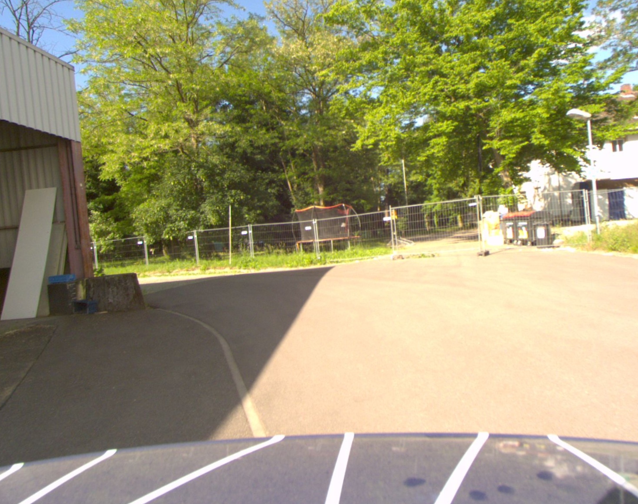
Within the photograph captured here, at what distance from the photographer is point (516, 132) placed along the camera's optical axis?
1641cm

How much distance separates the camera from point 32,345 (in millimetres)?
7238

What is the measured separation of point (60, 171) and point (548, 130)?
64.1 ft

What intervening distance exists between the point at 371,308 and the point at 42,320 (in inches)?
274

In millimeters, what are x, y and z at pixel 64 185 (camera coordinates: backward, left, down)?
(-9551, 5736, -1538)

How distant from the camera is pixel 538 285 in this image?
24.3ft

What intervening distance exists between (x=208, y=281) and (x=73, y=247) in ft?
20.3

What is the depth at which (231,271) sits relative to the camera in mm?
18662

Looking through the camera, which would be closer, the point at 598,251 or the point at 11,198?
the point at 11,198

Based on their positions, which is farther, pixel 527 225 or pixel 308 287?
pixel 527 225

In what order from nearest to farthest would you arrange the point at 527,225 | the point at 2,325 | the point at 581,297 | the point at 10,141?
the point at 581,297 → the point at 2,325 → the point at 10,141 → the point at 527,225

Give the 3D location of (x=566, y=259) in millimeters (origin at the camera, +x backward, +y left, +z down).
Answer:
(-10762, -7130, 218)

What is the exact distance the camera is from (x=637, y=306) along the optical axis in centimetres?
542

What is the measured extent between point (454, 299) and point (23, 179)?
1002 cm

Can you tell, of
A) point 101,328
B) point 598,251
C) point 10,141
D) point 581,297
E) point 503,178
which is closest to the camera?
point 581,297

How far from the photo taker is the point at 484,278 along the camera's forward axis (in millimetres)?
8783

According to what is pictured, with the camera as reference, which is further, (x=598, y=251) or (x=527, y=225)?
(x=527, y=225)

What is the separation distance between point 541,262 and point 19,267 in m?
12.8

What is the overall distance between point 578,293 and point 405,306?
2976 millimetres

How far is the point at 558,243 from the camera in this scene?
14.1m

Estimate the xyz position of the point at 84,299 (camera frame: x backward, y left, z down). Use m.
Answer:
(-9.19, 5.03, 1.01)

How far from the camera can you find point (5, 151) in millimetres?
9815

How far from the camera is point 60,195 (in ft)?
31.2
